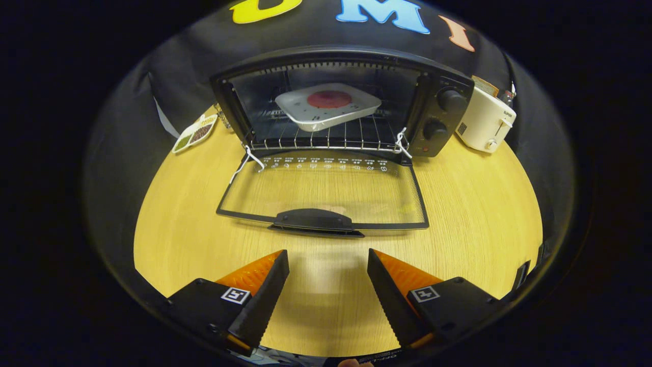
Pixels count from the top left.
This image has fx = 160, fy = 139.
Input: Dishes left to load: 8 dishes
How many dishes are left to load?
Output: 8 dishes
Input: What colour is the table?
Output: Light yellowish wood
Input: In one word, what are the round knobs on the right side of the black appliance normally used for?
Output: Adjusting
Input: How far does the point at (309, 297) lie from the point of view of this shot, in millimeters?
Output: 138
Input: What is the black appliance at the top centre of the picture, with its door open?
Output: A toaster oven
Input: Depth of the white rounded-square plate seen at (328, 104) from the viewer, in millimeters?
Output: 251
